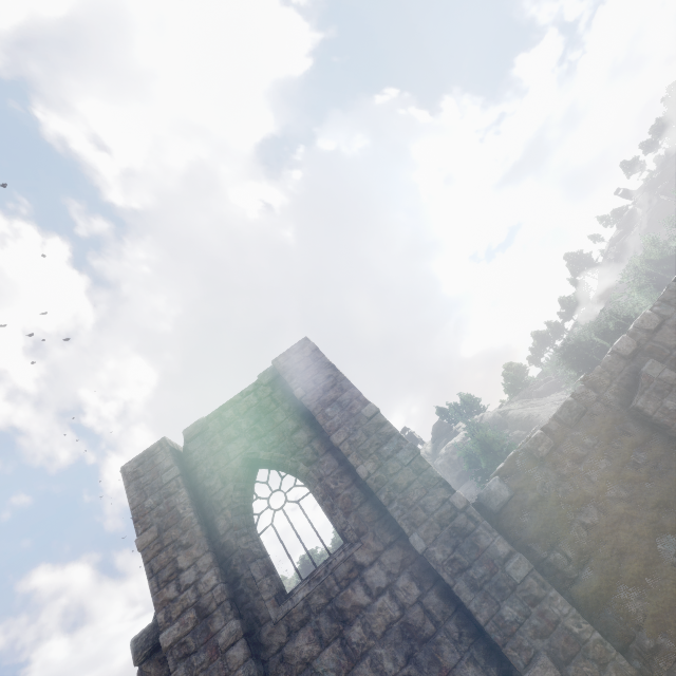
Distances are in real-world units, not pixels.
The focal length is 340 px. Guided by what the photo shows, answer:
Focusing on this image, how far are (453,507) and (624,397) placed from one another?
15.3 feet

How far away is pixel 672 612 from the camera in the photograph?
5.40 m

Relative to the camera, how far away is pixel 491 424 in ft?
246

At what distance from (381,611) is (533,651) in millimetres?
2406

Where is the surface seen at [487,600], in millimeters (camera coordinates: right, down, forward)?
(2511, 4411, 5680)

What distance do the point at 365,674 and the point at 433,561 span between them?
6.79 feet

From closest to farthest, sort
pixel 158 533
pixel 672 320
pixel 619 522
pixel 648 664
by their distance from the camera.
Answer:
pixel 648 664, pixel 619 522, pixel 158 533, pixel 672 320

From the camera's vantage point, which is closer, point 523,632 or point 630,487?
point 523,632

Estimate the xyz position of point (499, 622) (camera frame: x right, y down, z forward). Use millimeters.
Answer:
(2614, 4619, 5484)

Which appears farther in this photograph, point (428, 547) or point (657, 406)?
point (657, 406)

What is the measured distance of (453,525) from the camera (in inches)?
253

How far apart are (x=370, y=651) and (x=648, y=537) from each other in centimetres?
529

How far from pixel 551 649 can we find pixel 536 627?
0.29m

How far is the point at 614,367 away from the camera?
798 cm

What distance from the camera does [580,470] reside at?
6.83m

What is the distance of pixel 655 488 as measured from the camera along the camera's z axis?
6.41 meters

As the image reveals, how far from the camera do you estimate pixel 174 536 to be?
7.35 m

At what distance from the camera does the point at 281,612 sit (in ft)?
21.1

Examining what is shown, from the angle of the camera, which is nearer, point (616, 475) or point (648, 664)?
point (648, 664)

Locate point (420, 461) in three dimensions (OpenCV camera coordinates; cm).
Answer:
(178, 265, 727)

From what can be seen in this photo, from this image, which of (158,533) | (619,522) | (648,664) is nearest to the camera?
(648,664)

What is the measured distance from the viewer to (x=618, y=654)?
16.5ft

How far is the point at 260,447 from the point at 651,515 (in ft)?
26.5
